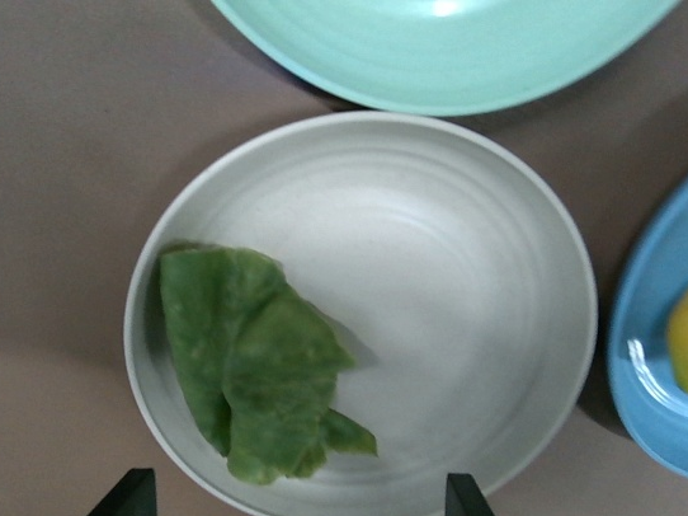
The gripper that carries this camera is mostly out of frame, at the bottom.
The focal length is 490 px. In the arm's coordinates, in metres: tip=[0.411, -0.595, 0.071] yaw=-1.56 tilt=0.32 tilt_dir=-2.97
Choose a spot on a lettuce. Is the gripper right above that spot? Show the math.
Lettuce: at (255, 366)
Spot straight below the gripper: (301, 408)
Offset right in the picture ~ -0.017 m
Offset up in the picture ~ 0.023 m
Picture right, in the arm's axes = (cos(yaw), sin(yaw)) = (cos(-1.56), sin(-1.56)) = (0.011, -1.000)
Picture up, in the arm's axes = (-sin(yaw), cos(yaw)) = (1.000, 0.011)
Move = offset right * picture right + offset up * picture up = -0.017 * (0.011, -1.000) + 0.023 * (1.000, 0.011) = (0.023, 0.017) m
New position = tip + move = (0.411, -0.595) + (0.023, 0.017) = (0.434, -0.578) m
Distance to move = sqrt(0.023**2 + 0.017**2) = 0.029 m
Lined up (within 0.02 m)? 0.029 >= 0.02, so no
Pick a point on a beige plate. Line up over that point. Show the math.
Beige plate: at (469, 318)
Spot straight below the gripper: (301, 408)
Offset right in the picture ~ 0.077 m
Offset up in the picture ~ 0.028 m
Picture right, in the arm's axes = (cos(yaw), sin(yaw)) = (cos(-1.56), sin(-1.56)) = (0.011, -1.000)
Picture up, in the arm's axes = (-sin(yaw), cos(yaw)) = (1.000, 0.011)
Move = offset right * picture right + offset up * picture up = 0.077 * (0.011, -1.000) + 0.028 * (1.000, 0.011) = (0.029, -0.077) m
New position = tip + move = (0.411, -0.595) + (0.029, -0.077) = (0.440, -0.672) m
Distance to move = sqrt(0.029**2 + (-0.077)**2) = 0.082 m
Lined up to begin with (within 0.02 m)? 0.082 >= 0.02, so no
